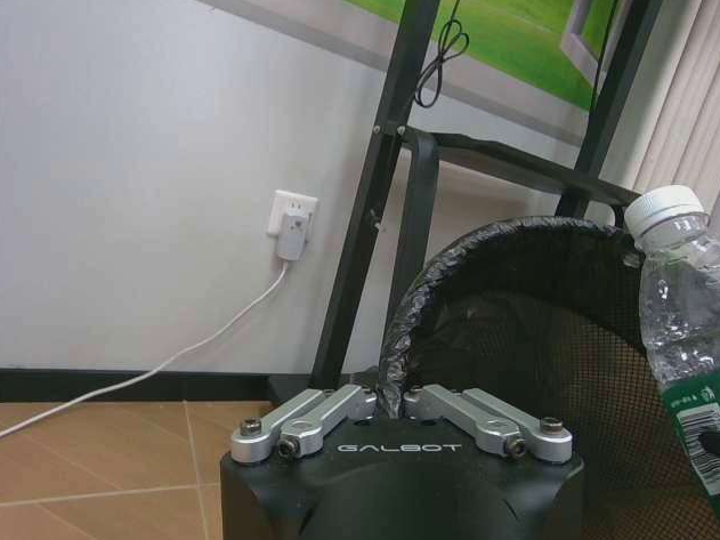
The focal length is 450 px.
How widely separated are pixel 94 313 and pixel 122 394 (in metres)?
0.162

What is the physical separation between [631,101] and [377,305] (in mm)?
754

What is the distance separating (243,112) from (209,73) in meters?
0.078

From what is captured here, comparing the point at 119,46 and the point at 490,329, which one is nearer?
the point at 490,329

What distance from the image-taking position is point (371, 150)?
0.753 m

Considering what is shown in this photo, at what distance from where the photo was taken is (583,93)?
3.483ft

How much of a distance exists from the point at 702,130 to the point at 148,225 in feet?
4.049

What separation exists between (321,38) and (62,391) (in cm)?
75.4

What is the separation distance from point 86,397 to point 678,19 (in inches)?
54.66

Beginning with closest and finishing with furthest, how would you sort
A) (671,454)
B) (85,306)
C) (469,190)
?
(671,454) → (85,306) → (469,190)

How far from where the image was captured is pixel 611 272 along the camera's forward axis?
24.2 centimetres

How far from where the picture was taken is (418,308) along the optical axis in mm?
197

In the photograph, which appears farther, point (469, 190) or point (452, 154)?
point (469, 190)

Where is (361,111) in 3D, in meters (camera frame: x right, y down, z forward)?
(0.002, -0.299, 0.848)

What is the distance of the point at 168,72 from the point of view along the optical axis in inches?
27.56

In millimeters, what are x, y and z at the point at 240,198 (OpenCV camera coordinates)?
(-214, -128, 803)

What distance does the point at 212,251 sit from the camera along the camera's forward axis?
2.663 feet

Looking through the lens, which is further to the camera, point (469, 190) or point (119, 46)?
point (469, 190)

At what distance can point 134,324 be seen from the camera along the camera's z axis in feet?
2.598

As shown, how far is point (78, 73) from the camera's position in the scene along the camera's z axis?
654 mm

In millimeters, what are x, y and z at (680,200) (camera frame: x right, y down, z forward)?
(153, -33, 211)

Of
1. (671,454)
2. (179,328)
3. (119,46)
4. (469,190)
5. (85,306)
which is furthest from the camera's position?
(469,190)

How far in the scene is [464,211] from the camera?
3.337 ft
